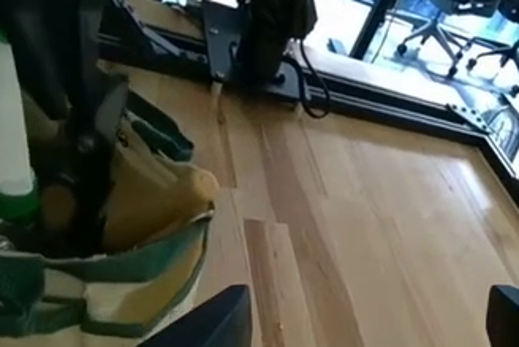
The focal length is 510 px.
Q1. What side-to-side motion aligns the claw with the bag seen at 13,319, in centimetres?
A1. 14.9 cm left

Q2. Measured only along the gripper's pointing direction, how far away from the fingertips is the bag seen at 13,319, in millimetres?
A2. ~94 mm

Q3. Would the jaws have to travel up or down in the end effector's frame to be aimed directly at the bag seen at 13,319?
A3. down

